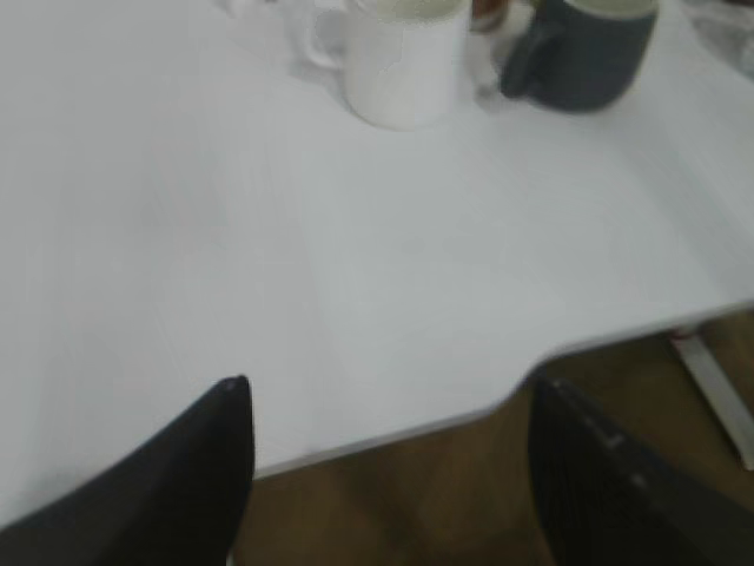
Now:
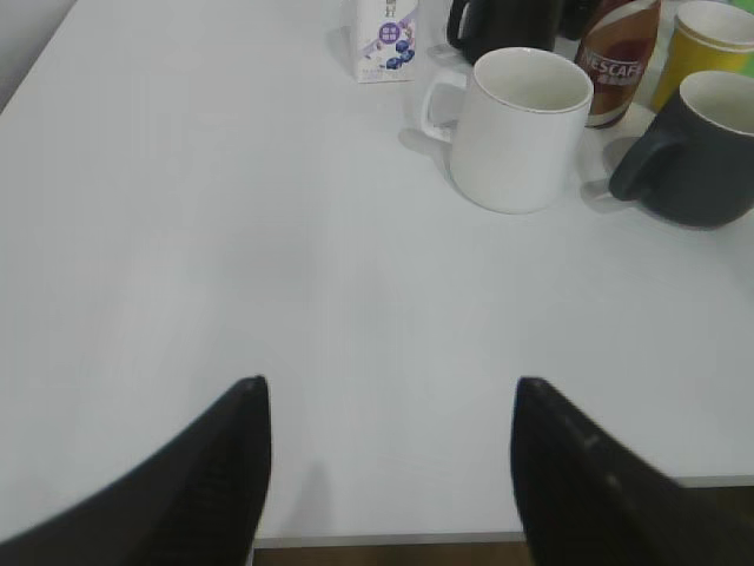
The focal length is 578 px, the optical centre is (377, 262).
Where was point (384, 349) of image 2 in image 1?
[314, 285]
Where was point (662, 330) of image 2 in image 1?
[564, 216]
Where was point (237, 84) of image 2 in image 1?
[103, 37]
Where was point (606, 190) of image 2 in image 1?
[497, 91]
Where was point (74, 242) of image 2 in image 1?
out of view
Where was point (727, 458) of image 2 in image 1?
[633, 318]
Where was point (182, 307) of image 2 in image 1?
[99, 284]
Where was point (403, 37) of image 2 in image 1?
out of view
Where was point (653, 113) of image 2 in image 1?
[532, 9]
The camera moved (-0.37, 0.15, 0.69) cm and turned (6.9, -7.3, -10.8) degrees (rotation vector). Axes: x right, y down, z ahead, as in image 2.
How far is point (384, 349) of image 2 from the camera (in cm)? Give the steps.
Match in image 1: (314, 285)
Lens distortion: small
Without the rotation = (314, 285) rotated by (-6.9, 7.3, 10.8) degrees = (377, 349)
Shift in x = 377 - 384 = -7 px, too small to triangulate
Estimated depth: about 33.9 cm
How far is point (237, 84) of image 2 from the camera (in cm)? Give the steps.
Match in image 1: (103, 37)
Lens distortion: small
Without the rotation = (103, 37) rotated by (-6.9, 7.3, 10.8) degrees = (233, 86)
Shift in x = 233 - 237 = -4 px, too small to triangulate
Estimated depth: about 51.8 cm
